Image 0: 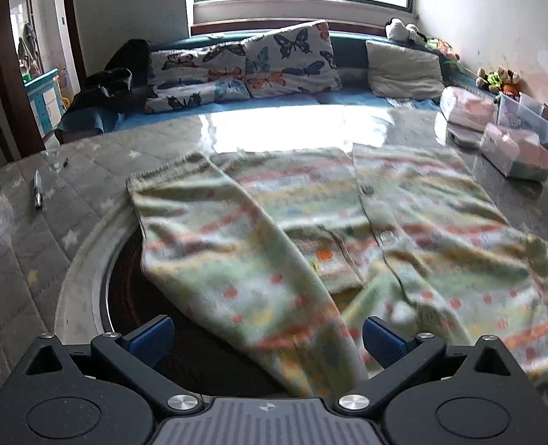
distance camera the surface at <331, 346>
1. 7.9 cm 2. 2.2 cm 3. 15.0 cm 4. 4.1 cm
3
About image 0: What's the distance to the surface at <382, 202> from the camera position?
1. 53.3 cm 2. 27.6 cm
2
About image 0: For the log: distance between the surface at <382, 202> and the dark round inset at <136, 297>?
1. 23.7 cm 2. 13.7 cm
1
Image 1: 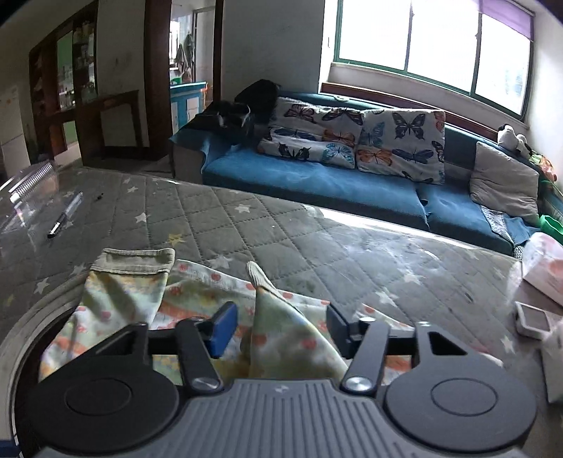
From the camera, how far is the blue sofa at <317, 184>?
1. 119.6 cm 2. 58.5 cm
1
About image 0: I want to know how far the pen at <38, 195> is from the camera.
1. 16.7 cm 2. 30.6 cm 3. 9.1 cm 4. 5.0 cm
2
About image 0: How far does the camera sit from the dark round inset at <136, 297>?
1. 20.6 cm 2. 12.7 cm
1
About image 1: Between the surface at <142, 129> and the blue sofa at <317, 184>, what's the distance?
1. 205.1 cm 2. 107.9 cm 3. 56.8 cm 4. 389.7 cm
1
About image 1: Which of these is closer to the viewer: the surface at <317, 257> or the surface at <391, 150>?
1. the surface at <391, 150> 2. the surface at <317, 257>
2
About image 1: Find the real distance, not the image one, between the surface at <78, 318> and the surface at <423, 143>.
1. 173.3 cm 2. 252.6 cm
1
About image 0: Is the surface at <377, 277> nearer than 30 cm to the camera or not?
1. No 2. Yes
2
